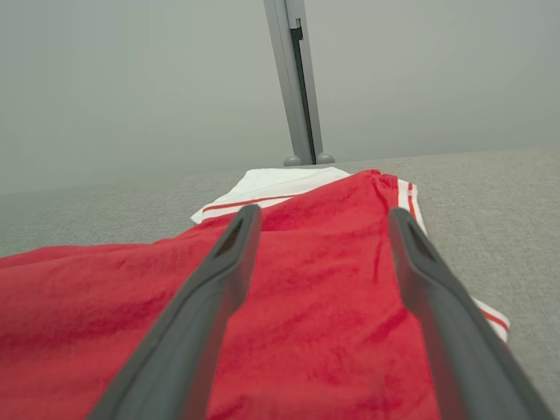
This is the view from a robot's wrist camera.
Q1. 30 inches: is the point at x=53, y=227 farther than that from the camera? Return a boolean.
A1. false

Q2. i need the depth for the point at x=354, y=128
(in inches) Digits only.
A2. 24.6

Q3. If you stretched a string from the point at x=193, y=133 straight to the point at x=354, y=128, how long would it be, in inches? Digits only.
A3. 13.1

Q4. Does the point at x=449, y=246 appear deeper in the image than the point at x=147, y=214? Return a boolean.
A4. false

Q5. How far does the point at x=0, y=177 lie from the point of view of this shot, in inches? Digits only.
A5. 35.0

